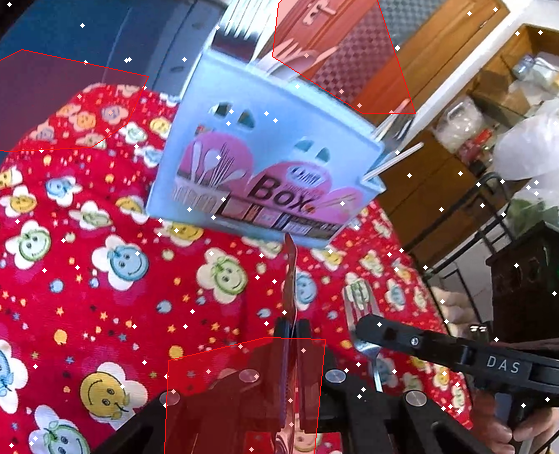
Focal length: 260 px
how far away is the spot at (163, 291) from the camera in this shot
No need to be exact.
It's 15 cm away.
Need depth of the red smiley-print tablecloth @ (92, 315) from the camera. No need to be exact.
Maybe 11 cm.
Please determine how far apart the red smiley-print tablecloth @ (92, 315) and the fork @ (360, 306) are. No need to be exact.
Best guess: 24 cm.
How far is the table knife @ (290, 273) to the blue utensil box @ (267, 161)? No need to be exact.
Best guess: 8 cm.
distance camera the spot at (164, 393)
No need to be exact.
Roughly 6 cm from the viewpoint.
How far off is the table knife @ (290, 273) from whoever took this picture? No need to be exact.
The camera is 15 cm from the table knife @ (290, 273).
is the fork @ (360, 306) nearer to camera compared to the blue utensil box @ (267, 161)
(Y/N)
N.
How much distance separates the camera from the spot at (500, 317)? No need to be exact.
Close to 14 cm.
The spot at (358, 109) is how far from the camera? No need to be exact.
The depth is 125 cm.
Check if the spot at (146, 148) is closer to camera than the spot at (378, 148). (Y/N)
N.
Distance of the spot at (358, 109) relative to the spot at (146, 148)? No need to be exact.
approx 128 cm
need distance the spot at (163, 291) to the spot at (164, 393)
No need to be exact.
Close to 10 cm.
